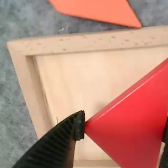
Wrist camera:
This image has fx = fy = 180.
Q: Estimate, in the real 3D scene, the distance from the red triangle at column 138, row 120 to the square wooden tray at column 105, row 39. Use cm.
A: 5.4 cm.
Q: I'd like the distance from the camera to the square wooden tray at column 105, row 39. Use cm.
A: 11.5 cm.
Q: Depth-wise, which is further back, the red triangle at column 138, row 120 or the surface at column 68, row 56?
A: The surface at column 68, row 56.
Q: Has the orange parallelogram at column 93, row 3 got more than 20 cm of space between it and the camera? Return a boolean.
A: False
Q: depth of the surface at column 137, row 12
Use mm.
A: 114 mm.
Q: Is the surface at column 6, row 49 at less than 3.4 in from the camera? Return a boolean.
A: False
